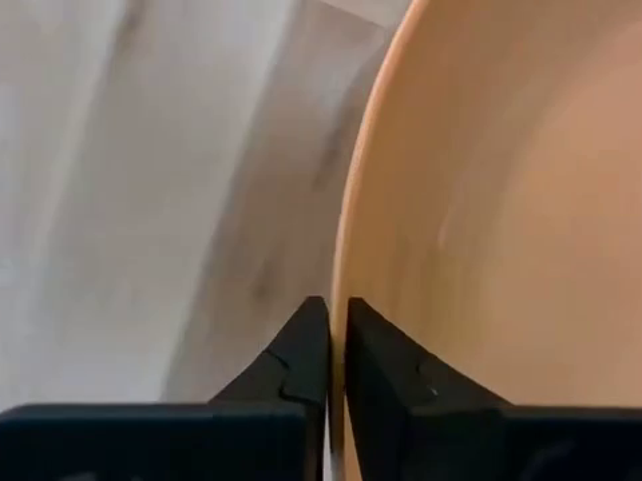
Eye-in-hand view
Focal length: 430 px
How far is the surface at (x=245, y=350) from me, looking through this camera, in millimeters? 126 mm.
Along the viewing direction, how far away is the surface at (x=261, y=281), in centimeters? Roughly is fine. 12 cm.
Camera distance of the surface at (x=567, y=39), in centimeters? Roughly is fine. 12 cm.
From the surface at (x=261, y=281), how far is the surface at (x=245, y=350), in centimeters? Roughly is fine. 2 cm.
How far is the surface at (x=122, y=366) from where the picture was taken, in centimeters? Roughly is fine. 12 cm.
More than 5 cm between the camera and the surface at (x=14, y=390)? Yes.
